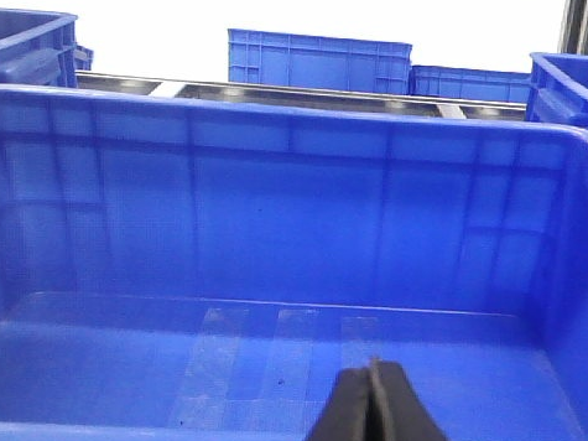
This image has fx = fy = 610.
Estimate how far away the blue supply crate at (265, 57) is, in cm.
144.5
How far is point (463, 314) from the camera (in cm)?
49.6
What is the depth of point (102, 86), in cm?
105.6
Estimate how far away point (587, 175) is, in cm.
41.3
